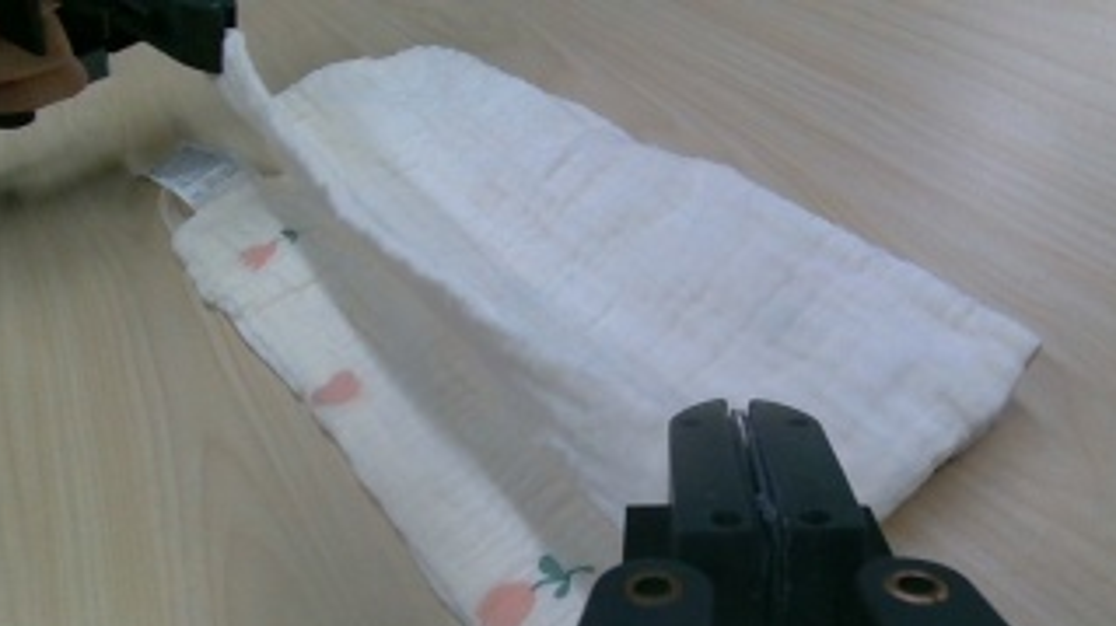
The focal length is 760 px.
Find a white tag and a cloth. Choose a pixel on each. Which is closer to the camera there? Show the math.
White tag: at (201, 173), depth: about 33.7 cm
Cloth: at (509, 281), depth: about 22.5 cm
Depths: 22.5 < 33.7
Closer: cloth
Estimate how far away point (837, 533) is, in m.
0.077
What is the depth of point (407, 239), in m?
0.242
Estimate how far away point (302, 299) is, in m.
0.258
